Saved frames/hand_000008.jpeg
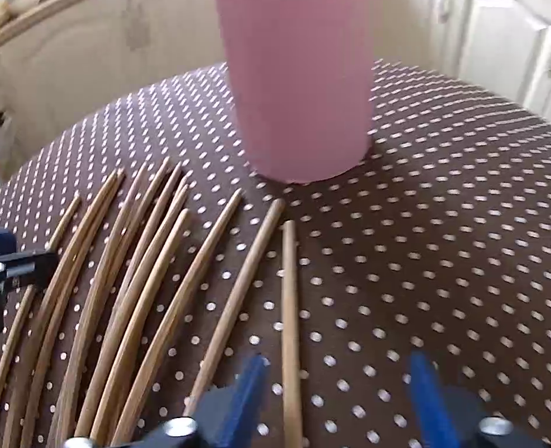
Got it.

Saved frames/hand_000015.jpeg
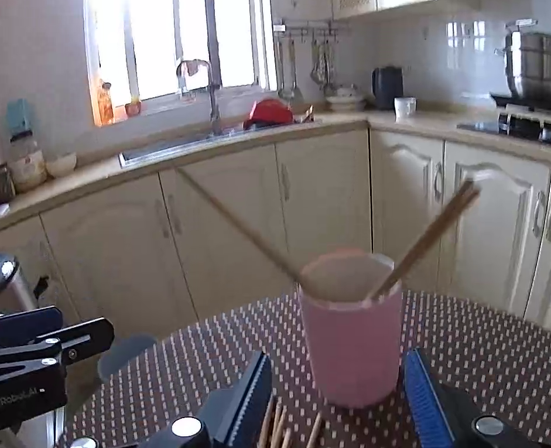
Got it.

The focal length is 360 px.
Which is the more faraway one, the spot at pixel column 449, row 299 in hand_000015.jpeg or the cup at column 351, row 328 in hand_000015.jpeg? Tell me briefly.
Farther: the spot at pixel column 449, row 299 in hand_000015.jpeg
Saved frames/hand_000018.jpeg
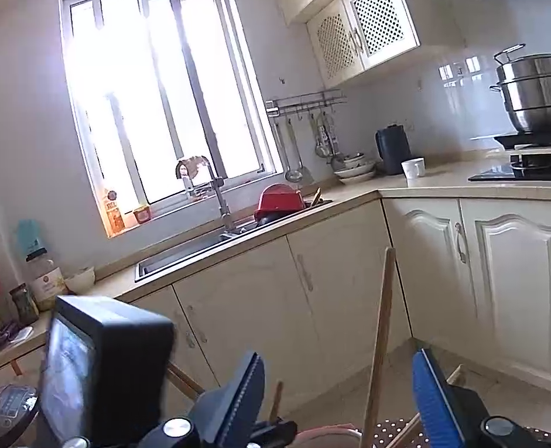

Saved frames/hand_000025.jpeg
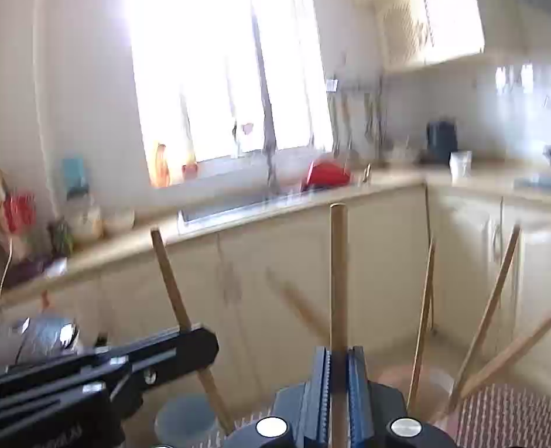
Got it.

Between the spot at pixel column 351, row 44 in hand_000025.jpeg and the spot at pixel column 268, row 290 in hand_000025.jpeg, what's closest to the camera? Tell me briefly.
The closer one is the spot at pixel column 268, row 290 in hand_000025.jpeg.
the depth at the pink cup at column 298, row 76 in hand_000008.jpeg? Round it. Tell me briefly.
Somewhere near 6 in.
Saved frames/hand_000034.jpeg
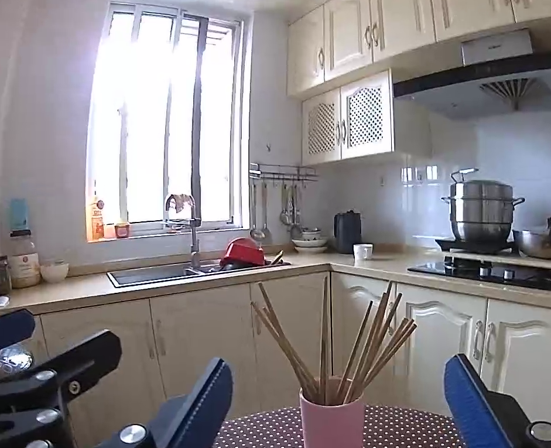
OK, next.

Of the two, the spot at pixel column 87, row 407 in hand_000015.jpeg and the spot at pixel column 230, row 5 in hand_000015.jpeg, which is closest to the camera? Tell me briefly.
The spot at pixel column 87, row 407 in hand_000015.jpeg, I think.
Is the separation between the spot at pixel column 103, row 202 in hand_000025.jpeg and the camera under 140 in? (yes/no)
Yes.
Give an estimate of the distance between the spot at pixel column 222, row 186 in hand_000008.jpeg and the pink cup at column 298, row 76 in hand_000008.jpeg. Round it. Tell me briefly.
It comes to 3 in.
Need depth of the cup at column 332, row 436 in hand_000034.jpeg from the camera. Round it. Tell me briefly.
The depth is 15 in.
